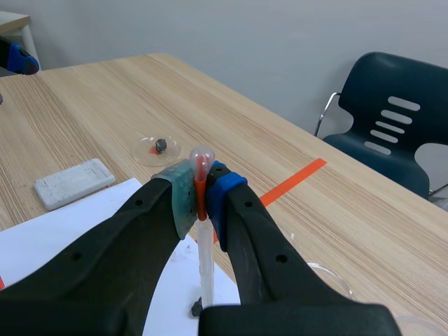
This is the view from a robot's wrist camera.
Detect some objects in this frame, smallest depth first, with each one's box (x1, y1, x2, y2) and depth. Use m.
1. dark small stone: [191, 297, 203, 317], 0.301 m
2. white paper sheet: [0, 178, 239, 336], 0.337 m
3. clear petri dish: [307, 261, 356, 300], 0.360 m
4. white rectangular eraser: [34, 158, 115, 211], 0.399 m
5. dark small stone: [155, 139, 167, 154], 0.501 m
6. clear petri dish: [132, 136, 181, 167], 0.511 m
7. dark green plastic chair: [314, 52, 448, 199], 1.038 m

